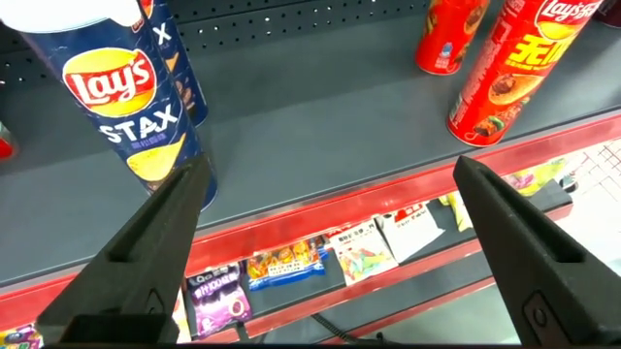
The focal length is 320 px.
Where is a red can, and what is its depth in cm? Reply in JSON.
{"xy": [538, 25], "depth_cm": 26.5}
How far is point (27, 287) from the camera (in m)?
0.29
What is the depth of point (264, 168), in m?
0.36
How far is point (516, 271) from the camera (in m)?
0.09
